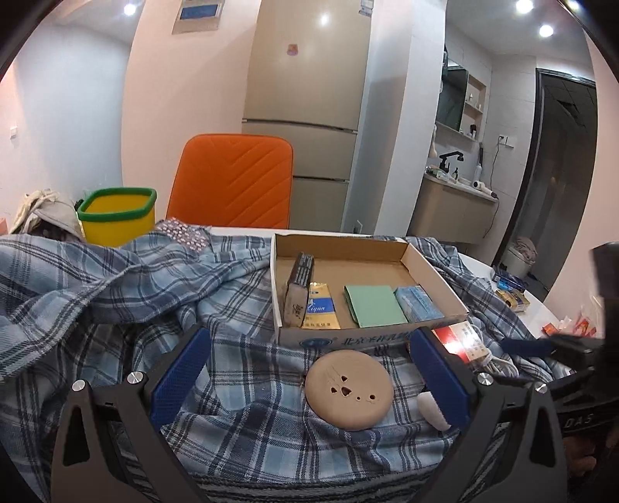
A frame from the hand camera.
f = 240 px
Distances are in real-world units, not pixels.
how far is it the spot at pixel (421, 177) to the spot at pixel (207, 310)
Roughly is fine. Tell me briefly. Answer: Just about 135 cm.
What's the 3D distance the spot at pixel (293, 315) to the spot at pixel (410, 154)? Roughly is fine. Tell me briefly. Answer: Just about 125 cm.
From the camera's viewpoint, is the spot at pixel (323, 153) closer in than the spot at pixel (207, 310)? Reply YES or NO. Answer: NO
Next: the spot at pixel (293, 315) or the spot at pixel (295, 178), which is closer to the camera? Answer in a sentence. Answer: The spot at pixel (293, 315) is closest.
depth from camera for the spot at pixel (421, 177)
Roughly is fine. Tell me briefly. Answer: 121 cm, roughly.
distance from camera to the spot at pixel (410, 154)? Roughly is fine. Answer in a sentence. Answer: That's 113 cm.
